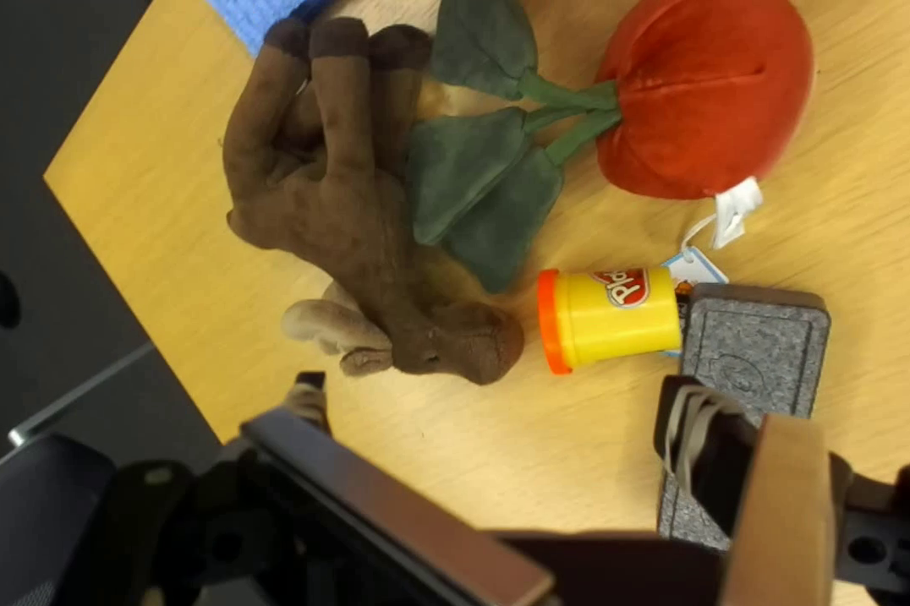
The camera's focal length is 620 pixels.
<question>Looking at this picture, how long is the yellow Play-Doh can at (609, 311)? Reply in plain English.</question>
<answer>Best guess, 5.5 centimeters.</answer>
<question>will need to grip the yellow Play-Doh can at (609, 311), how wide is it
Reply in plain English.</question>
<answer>3.7 centimeters, roughly.</answer>
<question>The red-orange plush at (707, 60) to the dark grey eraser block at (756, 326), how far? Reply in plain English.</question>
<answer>Best guess: 11.0 centimeters.</answer>
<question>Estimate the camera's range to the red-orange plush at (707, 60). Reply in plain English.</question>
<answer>Somewhere near 20.6 centimeters.</answer>
